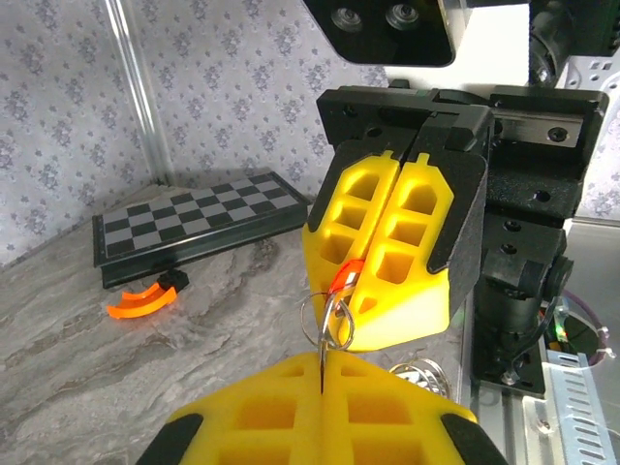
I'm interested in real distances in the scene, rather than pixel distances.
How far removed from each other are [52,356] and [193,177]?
1.875 ft

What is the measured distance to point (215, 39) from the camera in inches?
29.34

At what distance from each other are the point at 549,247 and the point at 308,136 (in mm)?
674

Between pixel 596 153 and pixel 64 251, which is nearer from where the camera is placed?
pixel 596 153

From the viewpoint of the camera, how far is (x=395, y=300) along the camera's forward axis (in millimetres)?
113

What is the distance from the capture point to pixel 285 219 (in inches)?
26.25

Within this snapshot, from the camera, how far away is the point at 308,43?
0.689 m

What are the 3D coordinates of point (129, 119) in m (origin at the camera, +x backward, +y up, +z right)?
(-0.858, 0.258, -0.421)

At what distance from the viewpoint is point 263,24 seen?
70.0 cm

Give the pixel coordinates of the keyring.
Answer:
(327,320)

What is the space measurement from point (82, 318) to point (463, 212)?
55.2cm

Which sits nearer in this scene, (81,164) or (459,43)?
(459,43)

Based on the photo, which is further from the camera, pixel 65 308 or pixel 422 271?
pixel 65 308

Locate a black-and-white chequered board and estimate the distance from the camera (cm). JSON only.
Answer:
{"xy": [194, 229], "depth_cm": 62.2}

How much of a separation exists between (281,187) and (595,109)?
64.6 cm

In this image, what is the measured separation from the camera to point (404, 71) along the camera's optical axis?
151mm

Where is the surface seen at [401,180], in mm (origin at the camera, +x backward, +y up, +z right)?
(-125, 17, 28)

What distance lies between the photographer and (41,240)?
0.704 meters

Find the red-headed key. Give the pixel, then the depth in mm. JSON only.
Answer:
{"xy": [346, 274], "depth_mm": 119}

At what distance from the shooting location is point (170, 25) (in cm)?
76.4
